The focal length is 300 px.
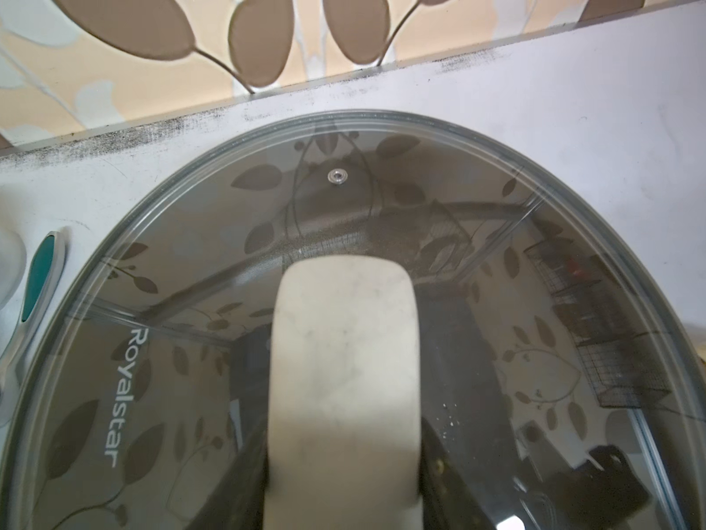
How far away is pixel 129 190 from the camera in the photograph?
285 mm

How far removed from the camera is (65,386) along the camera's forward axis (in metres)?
0.130

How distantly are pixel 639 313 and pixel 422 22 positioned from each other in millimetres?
355

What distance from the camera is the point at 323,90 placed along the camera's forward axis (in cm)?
33.4

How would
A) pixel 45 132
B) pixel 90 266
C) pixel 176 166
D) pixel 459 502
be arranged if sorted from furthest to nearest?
pixel 45 132 > pixel 176 166 > pixel 90 266 > pixel 459 502

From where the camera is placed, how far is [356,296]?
0.088 metres

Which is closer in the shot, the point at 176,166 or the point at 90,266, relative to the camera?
the point at 90,266

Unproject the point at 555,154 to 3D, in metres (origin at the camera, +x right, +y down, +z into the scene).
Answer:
(0.204, -0.104, 0.304)

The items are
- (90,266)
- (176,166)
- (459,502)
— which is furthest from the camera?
(176,166)

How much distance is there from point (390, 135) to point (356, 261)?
0.443ft

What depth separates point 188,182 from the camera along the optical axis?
0.175 metres

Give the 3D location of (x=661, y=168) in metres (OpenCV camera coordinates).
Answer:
(0.302, -0.089, 0.298)

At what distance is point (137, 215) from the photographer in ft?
0.538

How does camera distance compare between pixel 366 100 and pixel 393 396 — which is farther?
pixel 366 100

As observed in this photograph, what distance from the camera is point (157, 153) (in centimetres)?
30.1

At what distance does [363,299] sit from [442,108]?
30.6cm

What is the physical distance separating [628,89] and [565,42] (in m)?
0.090

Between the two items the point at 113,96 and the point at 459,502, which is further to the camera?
the point at 113,96

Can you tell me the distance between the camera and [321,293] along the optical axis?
0.286ft

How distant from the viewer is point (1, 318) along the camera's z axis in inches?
9.34

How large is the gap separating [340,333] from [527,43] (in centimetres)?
44.3

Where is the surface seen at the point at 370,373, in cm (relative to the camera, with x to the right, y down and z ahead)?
(0.5, 2.7, 8.0)
